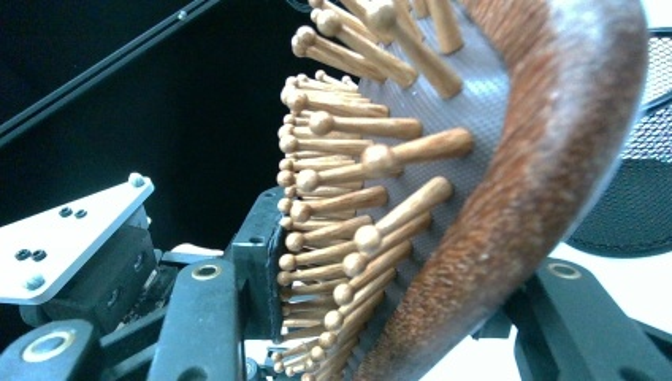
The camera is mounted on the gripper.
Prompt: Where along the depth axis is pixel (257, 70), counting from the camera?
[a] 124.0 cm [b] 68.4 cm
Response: a

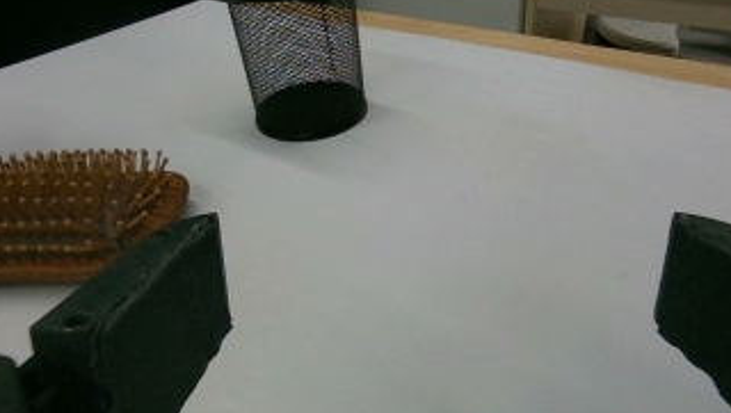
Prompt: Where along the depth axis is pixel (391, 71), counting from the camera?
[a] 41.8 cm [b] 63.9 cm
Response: a

